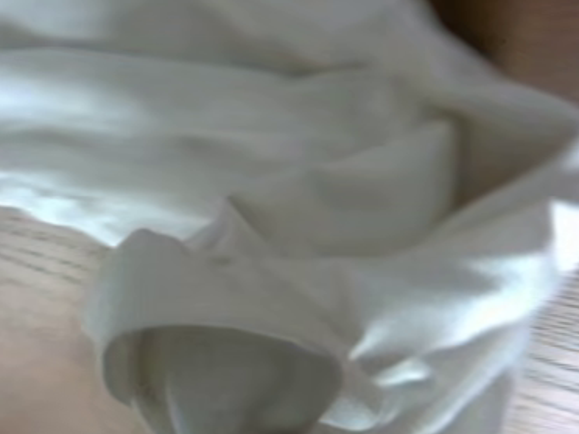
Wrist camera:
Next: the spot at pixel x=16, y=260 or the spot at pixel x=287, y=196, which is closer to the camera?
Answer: the spot at pixel x=287, y=196
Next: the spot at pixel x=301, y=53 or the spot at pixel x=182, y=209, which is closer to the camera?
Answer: the spot at pixel x=301, y=53
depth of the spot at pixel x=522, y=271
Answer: approximately 171 millimeters
